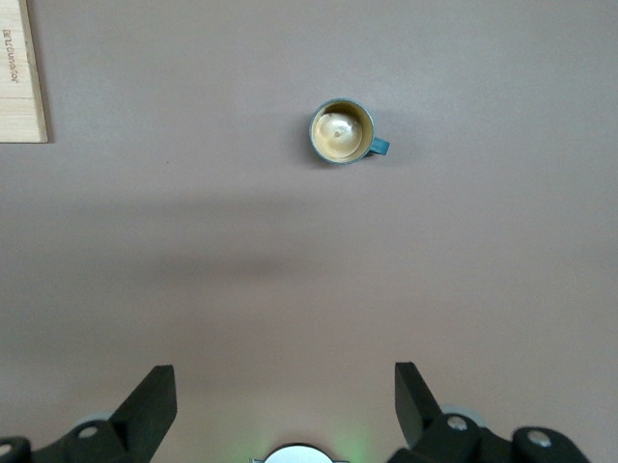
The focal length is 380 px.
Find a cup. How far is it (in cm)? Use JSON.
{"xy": [342, 130], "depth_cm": 56.0}
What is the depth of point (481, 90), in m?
0.54
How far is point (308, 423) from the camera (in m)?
0.68
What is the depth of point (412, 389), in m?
0.12
